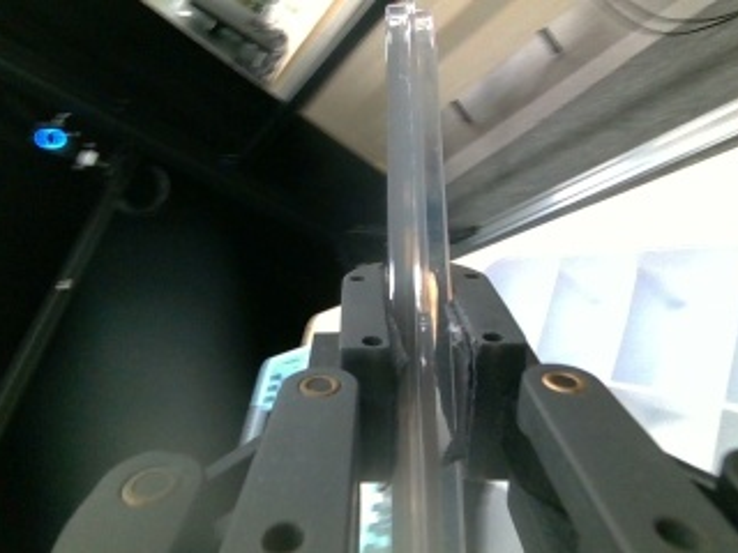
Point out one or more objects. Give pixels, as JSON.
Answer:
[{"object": "small blue light", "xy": [51, 139]}]

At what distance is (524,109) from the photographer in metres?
1.898

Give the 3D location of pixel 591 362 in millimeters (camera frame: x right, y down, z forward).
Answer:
(159, 62, 359)

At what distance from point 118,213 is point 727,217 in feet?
5.068

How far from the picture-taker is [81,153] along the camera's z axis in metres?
1.444

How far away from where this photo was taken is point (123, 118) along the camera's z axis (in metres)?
1.428

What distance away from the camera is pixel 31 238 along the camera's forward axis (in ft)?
4.375

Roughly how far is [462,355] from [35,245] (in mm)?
1555

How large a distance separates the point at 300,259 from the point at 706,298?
1577 mm

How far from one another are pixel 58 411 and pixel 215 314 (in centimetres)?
49.4

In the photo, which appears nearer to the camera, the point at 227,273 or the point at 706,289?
the point at 706,289

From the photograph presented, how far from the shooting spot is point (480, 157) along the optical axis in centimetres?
214.9

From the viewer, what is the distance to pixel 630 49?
1.586 metres

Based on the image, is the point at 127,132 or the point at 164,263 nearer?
the point at 127,132

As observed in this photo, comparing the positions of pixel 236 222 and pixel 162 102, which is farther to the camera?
pixel 236 222

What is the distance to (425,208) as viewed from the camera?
0.105 metres

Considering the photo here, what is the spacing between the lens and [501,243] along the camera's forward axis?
500mm

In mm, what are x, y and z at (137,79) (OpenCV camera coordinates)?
(-658, -561, 1411)
